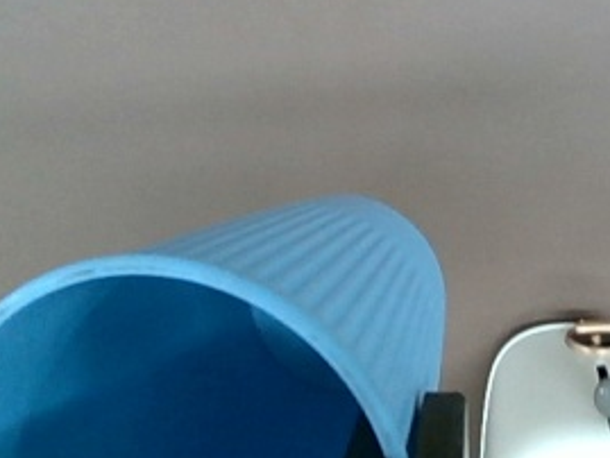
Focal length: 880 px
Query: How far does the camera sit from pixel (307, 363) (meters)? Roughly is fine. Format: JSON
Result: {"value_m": 0.25}
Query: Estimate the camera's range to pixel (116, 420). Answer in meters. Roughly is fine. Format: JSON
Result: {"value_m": 0.20}
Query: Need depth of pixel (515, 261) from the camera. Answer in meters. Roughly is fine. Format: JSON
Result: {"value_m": 0.60}
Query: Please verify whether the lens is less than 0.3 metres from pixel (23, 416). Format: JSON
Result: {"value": true}
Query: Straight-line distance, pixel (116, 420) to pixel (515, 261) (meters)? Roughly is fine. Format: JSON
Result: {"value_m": 0.44}
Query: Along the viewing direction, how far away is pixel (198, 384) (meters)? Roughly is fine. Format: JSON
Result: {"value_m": 0.23}
